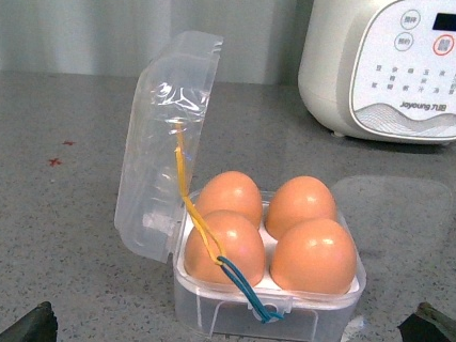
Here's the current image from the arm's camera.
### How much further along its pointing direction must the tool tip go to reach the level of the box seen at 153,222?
95mm

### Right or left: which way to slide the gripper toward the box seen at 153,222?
left

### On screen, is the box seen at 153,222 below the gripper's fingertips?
no

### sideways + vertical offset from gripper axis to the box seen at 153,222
26mm to the left, 27mm down

